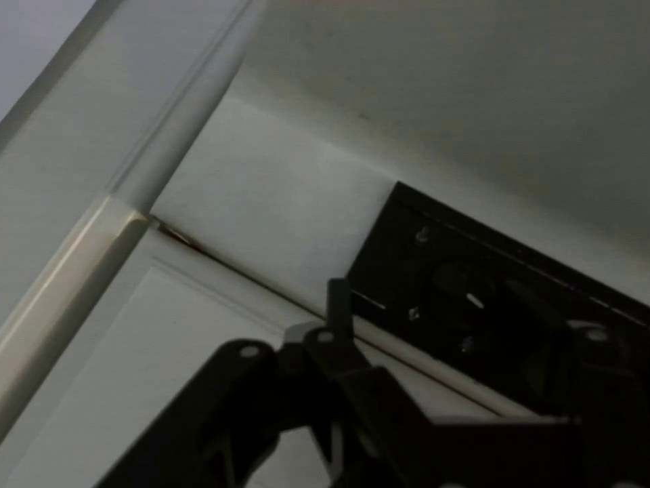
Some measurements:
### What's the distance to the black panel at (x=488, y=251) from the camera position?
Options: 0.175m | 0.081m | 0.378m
0.175m

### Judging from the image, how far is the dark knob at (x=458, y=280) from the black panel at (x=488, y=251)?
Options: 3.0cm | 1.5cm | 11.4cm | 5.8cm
1.5cm

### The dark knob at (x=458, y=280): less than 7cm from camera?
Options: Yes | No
No

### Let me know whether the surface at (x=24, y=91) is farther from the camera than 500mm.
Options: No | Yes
No

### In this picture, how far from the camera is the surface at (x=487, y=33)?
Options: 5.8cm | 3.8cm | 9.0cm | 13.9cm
13.9cm

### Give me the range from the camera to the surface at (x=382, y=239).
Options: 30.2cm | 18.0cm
18.0cm

